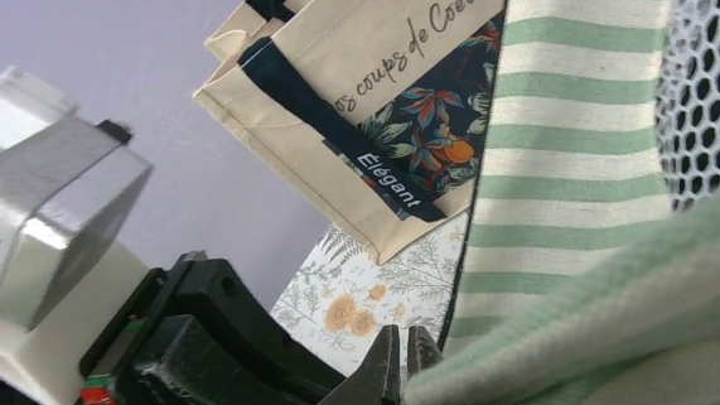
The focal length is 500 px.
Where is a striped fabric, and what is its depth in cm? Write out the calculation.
Position in the image: (570, 183)
Opposite edges: (486, 150), (661, 181)
Span in the image = √((661 − 486)² + (181 − 150)²) = 178 px
Physical span ≈ 5.9 cm
Distance from the camera = focal length × physical span / span in the image = 500 × 5.9 / 178 = 16.6 cm
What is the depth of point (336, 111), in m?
0.429
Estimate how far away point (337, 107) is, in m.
0.428
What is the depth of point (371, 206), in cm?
54.3
